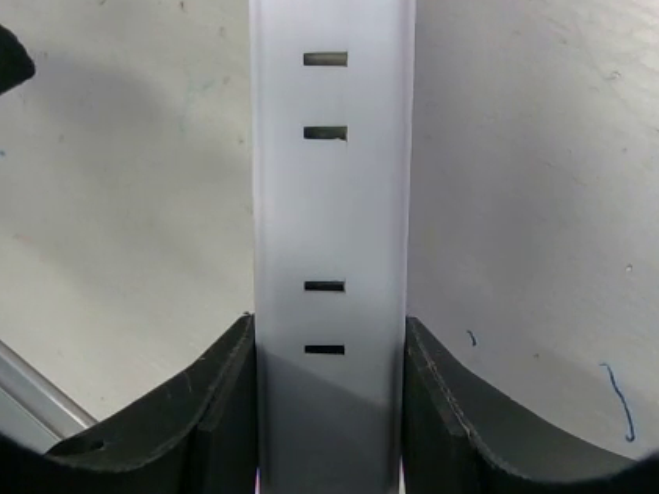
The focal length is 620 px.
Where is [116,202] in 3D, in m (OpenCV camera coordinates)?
(-0.082, -0.017, 0.238)

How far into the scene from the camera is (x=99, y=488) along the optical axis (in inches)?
1.80

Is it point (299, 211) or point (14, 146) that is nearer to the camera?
point (299, 211)

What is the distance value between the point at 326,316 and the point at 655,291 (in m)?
0.097

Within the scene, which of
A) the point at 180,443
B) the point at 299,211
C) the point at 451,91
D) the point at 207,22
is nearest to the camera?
the point at 180,443

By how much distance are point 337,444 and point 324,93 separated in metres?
0.069

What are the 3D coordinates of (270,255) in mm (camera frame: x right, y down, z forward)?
(-11, 2, 117)

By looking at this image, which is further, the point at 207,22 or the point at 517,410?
the point at 207,22

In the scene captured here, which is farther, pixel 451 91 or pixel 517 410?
pixel 451 91

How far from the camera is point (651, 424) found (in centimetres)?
16.8

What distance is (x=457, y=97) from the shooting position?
175 mm

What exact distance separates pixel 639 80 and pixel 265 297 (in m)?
0.110

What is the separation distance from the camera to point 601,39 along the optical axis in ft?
0.513

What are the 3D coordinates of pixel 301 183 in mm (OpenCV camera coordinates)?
(-5, -12, 113)

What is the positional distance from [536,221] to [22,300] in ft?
0.726

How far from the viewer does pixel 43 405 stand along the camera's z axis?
0.278m

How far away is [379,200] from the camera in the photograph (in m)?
0.114

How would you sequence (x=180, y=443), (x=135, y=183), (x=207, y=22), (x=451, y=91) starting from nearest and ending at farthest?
(x=180, y=443)
(x=451, y=91)
(x=207, y=22)
(x=135, y=183)

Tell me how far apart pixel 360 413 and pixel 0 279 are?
21.9 cm

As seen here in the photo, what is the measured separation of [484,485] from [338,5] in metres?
0.082

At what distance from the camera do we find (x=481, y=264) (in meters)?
0.181

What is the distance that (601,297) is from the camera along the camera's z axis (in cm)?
16.8

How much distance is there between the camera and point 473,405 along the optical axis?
0.294 ft
